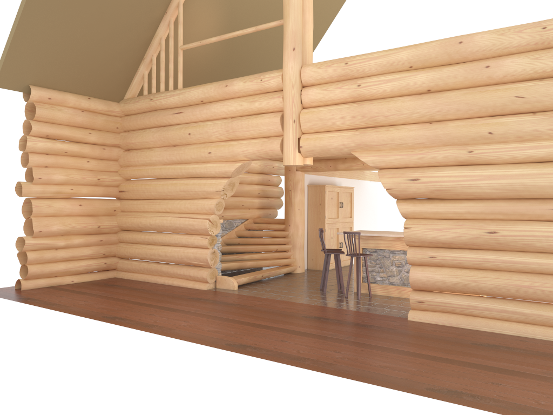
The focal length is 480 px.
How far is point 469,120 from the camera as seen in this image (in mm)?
7332

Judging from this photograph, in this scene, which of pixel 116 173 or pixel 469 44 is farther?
pixel 116 173

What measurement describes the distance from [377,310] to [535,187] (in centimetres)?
325

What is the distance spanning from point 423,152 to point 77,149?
7.72 m

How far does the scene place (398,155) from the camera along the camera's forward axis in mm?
7913

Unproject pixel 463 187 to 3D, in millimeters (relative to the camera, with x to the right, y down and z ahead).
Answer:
(2837, -299, 7261)

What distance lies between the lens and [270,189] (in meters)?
14.3

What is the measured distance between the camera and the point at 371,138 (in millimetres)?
8155

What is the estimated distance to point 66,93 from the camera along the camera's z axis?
10.9 metres

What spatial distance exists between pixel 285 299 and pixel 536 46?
5.97 m

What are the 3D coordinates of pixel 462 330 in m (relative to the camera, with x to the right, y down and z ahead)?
(2.74, 1.82, 7.06)

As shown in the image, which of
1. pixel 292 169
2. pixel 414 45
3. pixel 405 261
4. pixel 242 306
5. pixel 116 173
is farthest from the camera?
pixel 292 169

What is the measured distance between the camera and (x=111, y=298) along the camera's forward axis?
9.40 meters

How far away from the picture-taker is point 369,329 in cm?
710

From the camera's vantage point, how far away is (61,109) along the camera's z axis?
10.8 metres

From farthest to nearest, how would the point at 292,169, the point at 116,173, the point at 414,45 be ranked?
the point at 292,169
the point at 116,173
the point at 414,45

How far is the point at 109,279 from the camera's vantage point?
11.8m

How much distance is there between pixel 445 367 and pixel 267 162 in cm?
937

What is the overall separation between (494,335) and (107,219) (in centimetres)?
897

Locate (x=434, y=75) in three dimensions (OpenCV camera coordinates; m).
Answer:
(2.51, -2.10, 7.62)

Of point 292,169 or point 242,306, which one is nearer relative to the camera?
point 242,306

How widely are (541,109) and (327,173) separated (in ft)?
26.9
